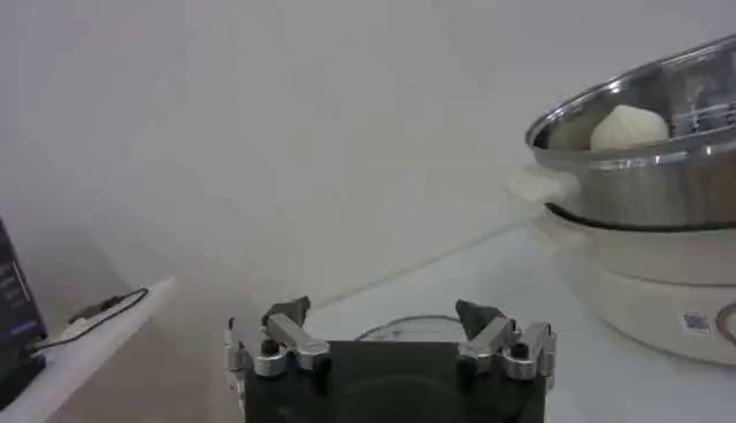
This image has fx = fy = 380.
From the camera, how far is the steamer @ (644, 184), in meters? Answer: 0.279 meters
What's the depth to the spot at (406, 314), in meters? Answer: 0.631 meters
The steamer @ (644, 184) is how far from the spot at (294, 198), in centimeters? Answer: 54.8 centimeters
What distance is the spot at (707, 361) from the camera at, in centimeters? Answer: 34.1 centimeters
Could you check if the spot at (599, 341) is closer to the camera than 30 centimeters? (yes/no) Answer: no
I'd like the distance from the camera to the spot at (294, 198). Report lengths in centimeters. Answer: 71.1 centimeters
